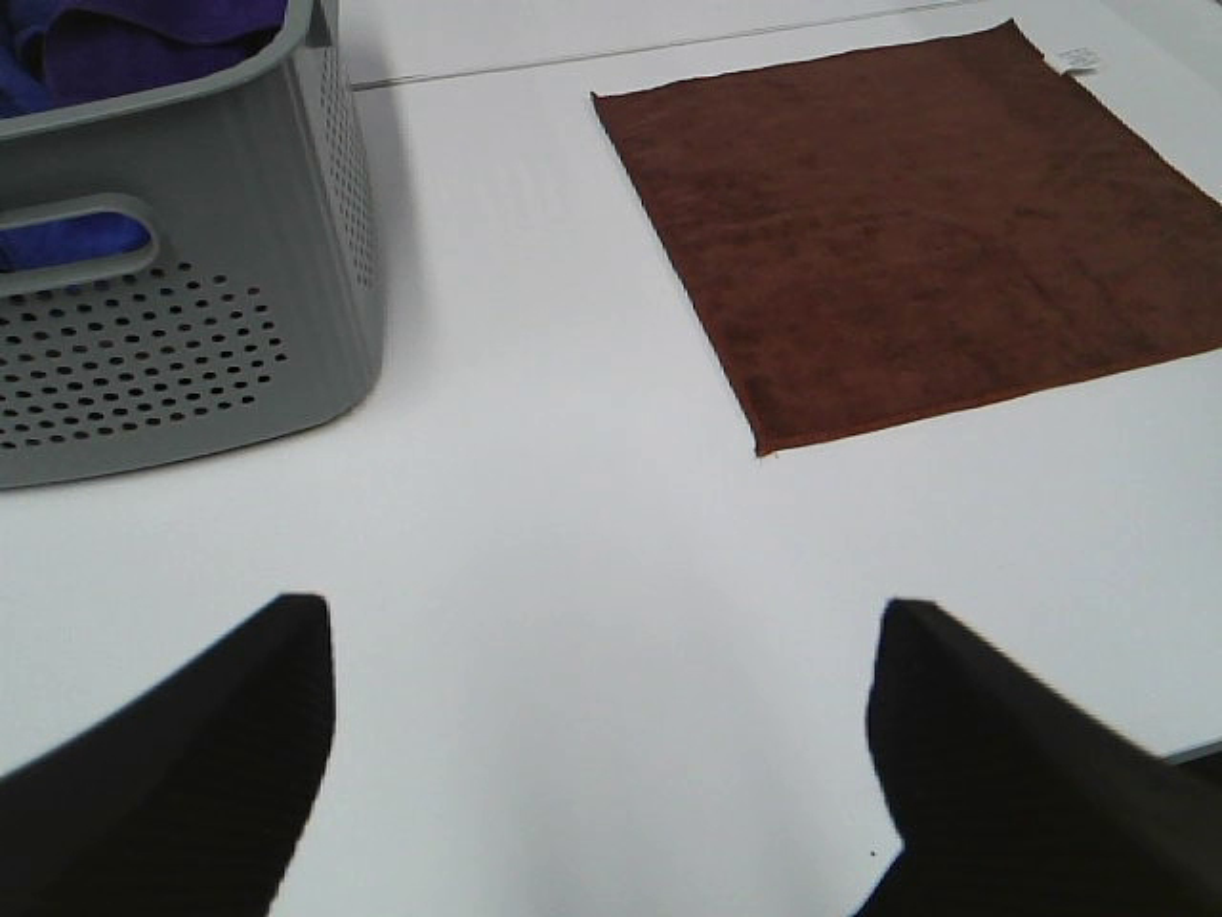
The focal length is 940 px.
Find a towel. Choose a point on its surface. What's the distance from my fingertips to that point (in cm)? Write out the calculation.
Where the fingertips would meet: at (607, 664), depth ~ 12.1 cm
Towel: at (915, 232), depth ~ 56.5 cm
Ahead = object depth - fingertip depth = 56.5 - 12.1 = 44.4 cm
Right of the fingertips ~ 18.4 cm
Down from the fingertips ~ -14.2 cm
Total distance = sqrt(ahead**2 + right**2 + down**2) = sqrt(44.4**2 + 18.4**2 + (-14.2)**2) = 50.1 cm
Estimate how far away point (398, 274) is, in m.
0.553
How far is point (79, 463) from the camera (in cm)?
43.9
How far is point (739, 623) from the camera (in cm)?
39.9
